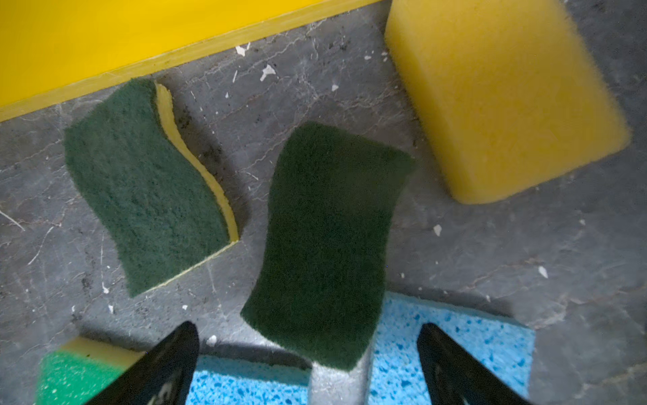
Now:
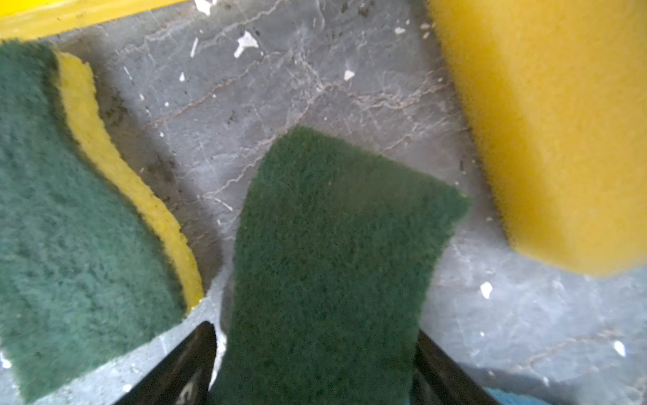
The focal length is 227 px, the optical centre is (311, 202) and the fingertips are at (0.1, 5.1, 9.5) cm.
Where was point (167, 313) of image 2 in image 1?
[219, 237]
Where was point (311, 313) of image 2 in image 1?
[317, 234]
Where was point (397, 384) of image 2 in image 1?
[376, 283]
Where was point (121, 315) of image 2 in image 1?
[190, 239]
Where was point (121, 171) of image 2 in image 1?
[189, 155]
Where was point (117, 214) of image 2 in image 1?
[191, 174]
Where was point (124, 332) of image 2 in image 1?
[191, 251]
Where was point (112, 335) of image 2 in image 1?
[184, 253]
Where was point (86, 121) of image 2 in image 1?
[169, 124]
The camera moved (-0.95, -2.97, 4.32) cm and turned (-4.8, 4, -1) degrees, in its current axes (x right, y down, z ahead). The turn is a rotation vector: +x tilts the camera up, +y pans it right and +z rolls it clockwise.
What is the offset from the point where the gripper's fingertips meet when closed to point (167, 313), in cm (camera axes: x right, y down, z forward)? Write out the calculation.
In image 1: (219, 237)
Lens distortion: small
With the camera's turn undone = (219, 237) rotated by (4.8, -4, 1) degrees = (200, 217)
Parallax in y = 217 - 313 = -96 px
Pixels from centre = 217 - 202 = 15 px
Depth = (focal length * move down - pixels from centre * move ahead) / parallax = (227 * (-2.97) - 15 * 4.32) / (-96) = (-674.19 - 64.8) / (-96) = -738.99 / (-96) = 7.7 cm
Right of the camera ≈ -4.9 cm
Down from the camera ≈ 3.5 cm
Offset = (right, down, depth) - fingertips = (-4.9, 3.5, 7.7) - (0.1, 5.1, 9.5) = (-5.0, -1.6, -1.8) cm
Between the fingers? no
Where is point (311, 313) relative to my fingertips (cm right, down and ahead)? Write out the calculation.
In image 1: (317, 234)
Lens distortion: small
With the camera's turn undone = (317, 234) rotated by (4.8, -4, 1) degrees = (301, 215)
Parallax in y = 215 - 313 = -98 px
Pixels from centre = 215 - 202 = 13 px
Depth = (focal length * move down - pixels from centre * move ahead) / parallax = (227 * (-2.97) - 13 * 4.32) / (-98) = (-674.19 - 56.16) / (-98) = -730.35 / (-98) = 7.5 cm
Right of the camera ≈ 0.0 cm
Down from the camera ≈ 3.4 cm
Offset = (right, down, depth) - fingertips = (0.0, 3.4, 7.5) - (0.1, 5.1, 9.5) = (-0.1, -1.7, -2.0) cm
Between the fingers? no
